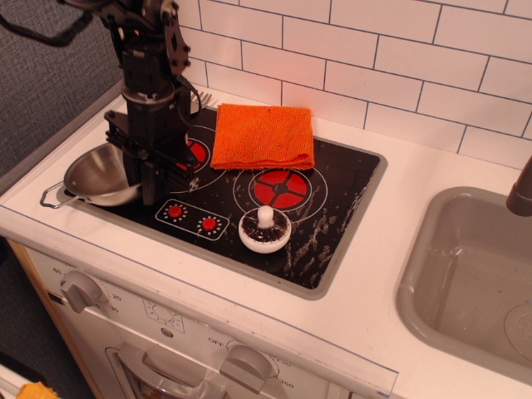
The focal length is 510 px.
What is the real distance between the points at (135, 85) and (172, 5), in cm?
6.6
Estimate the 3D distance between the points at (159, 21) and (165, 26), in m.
0.007
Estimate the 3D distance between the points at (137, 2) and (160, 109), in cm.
9.3
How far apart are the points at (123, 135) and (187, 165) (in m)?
0.09
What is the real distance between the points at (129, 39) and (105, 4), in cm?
8.9
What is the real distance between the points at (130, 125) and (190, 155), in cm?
5.6
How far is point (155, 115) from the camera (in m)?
0.39
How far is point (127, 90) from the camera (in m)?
0.38
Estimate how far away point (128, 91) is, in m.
0.38
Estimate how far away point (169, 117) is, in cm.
40.5
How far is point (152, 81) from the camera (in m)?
0.37
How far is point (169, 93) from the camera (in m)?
0.39
